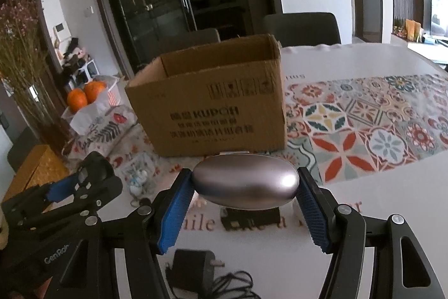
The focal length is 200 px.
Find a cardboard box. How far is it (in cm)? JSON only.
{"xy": [209, 99], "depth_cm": 25.1}
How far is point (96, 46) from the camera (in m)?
1.44
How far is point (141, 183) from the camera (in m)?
0.29
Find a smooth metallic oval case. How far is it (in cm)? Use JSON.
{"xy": [237, 180], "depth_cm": 9.8}
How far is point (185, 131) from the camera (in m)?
0.29
